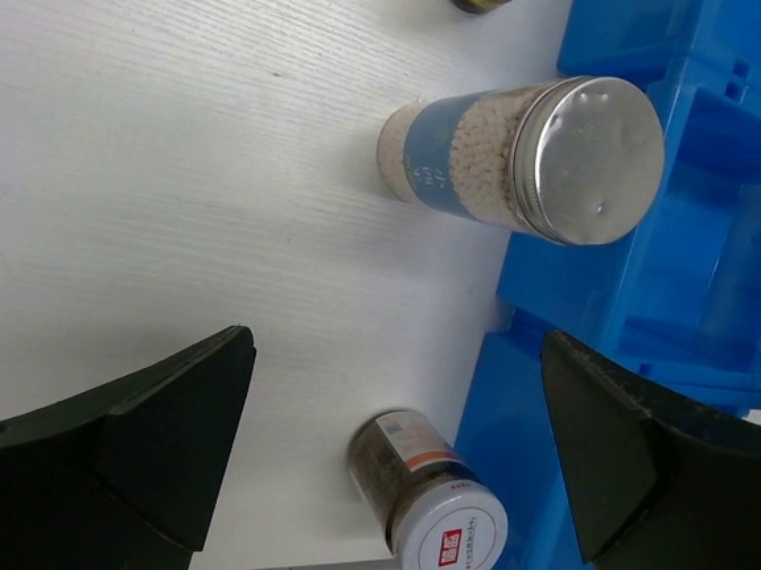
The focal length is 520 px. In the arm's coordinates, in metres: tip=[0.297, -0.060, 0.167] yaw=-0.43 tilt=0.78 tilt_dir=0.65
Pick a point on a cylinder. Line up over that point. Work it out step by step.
Cylinder: at (515, 158)
Where the gripper would land: (285, 258)
Error right in the image ≈ 0.052 m
Error up in the image ≈ 0.051 m
Image right, in the arm's axes = (cos(yaw), sin(yaw)) = (cos(-0.43), sin(-0.43)) = (0.909, -0.417)
Image up, in the arm's axes = (-sin(yaw), cos(yaw)) = (0.417, 0.909)
Move = error right * image right + error up * image up = 0.052 * (0.909, -0.417) + 0.051 * (0.417, 0.909) = (0.069, 0.025) m
Goal = tip + move = (0.297, -0.060) + (0.069, 0.025) = (0.366, -0.035) m
Length of the move = sqrt(0.069^2 + 0.025^2) = 0.073 m
Already lined up (within 0.02 m)? 0.073 >= 0.02, so no
